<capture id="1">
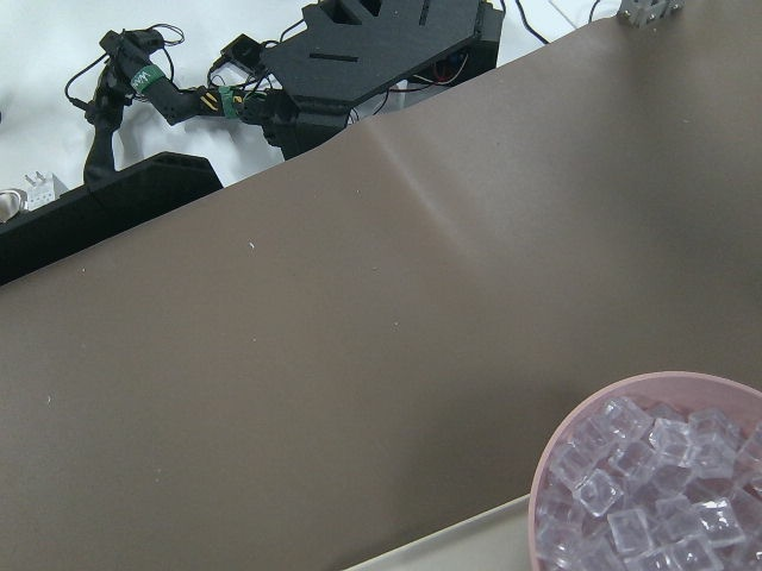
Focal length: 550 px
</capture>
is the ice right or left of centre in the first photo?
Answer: right
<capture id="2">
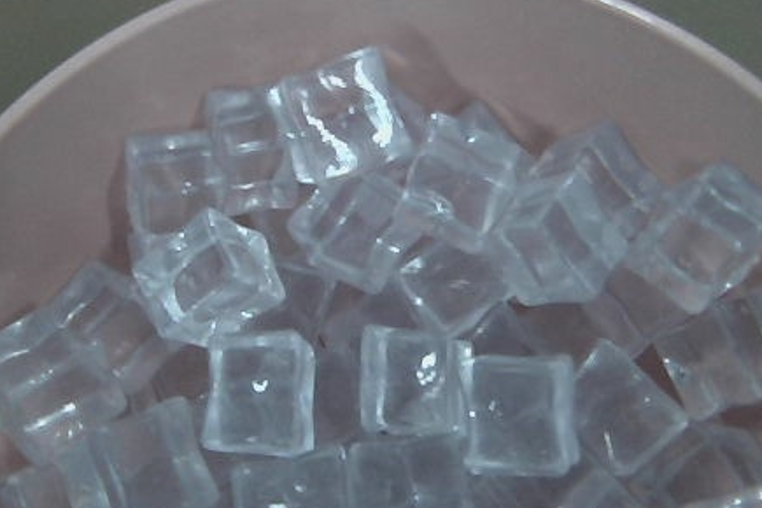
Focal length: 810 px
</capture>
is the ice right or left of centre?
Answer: left
